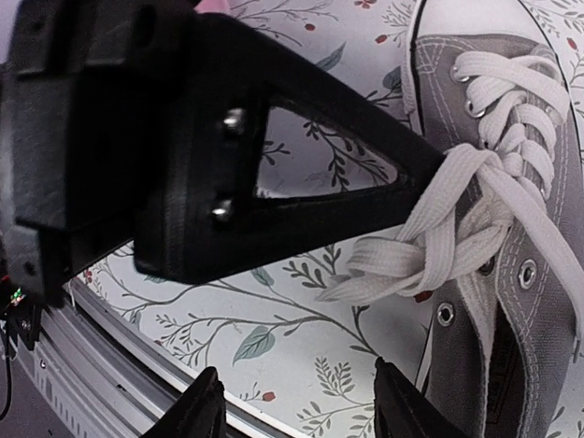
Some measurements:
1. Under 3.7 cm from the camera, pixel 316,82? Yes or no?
No
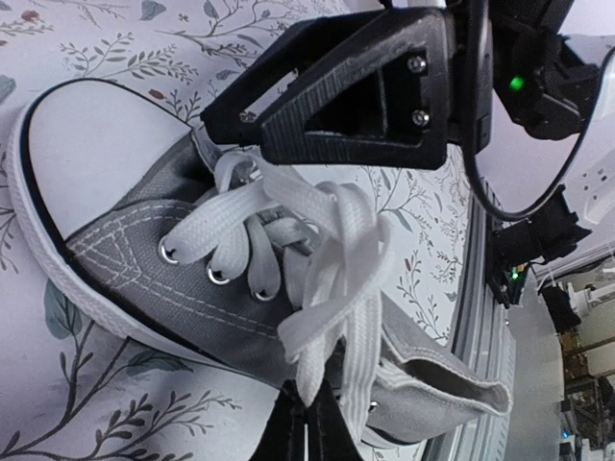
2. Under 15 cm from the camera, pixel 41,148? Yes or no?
Yes
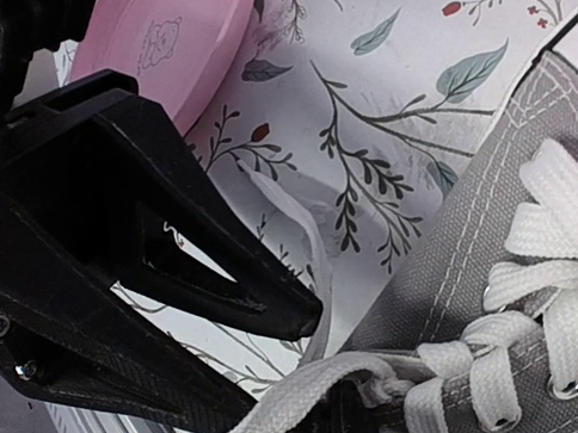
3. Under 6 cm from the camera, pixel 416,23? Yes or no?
No
